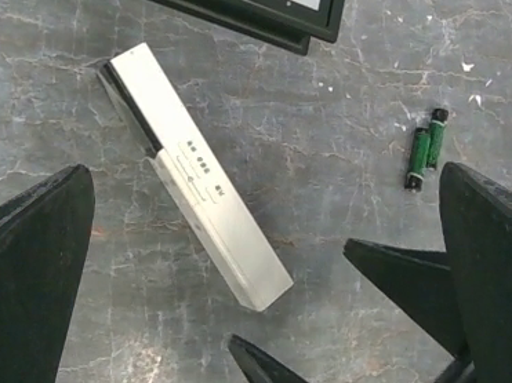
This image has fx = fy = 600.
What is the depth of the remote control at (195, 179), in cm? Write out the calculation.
Actual size ≈ 15.0 cm
Endpoints: (119, 56), (271, 303)
Size in pixels = √((271 - 119)² + (303 - 56)²) = 290 px
Depth = focal length × actual size / size in pixels = 600 × 15.0 / 290 = 31.0 cm
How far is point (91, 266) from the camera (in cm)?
30.3
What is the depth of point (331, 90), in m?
0.379
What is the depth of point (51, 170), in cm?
30.1
